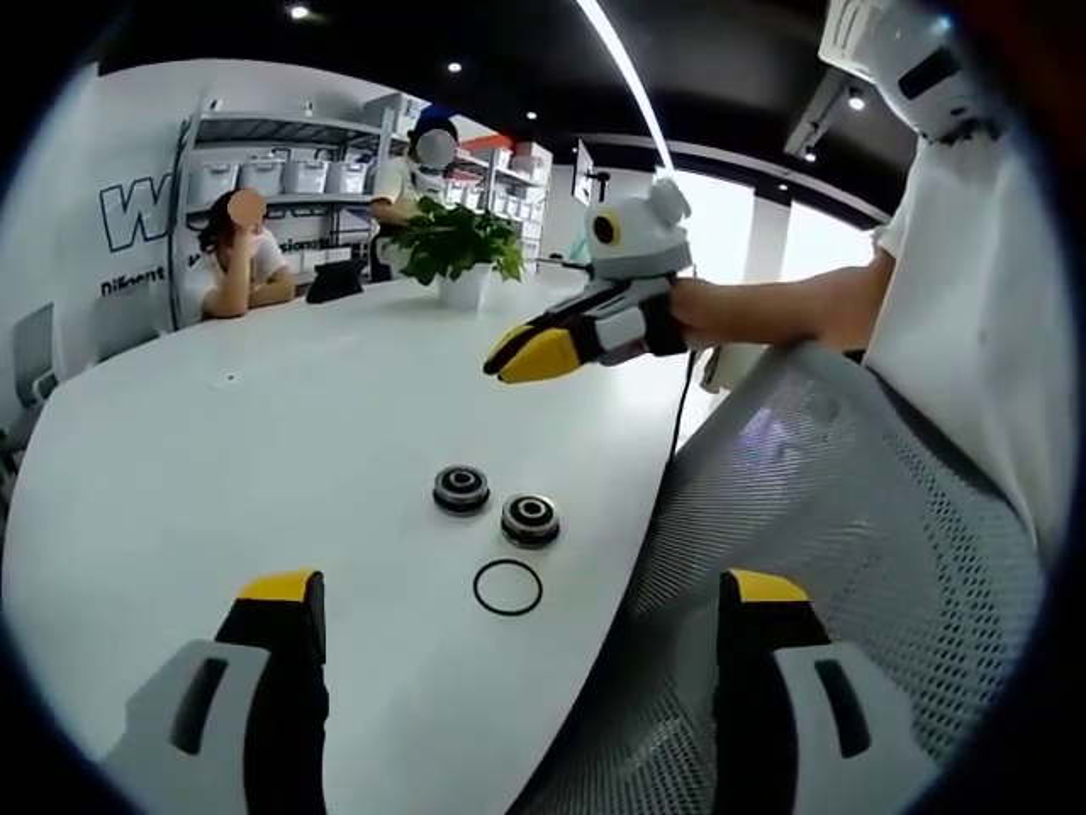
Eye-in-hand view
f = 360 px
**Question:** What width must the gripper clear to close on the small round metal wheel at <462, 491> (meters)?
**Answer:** 0.041 m

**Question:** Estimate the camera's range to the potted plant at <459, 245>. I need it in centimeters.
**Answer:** 82.3 cm

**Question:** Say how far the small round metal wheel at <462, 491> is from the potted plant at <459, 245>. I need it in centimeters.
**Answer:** 75.4 cm

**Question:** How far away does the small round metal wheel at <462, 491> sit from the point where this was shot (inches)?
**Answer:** 10.2 in

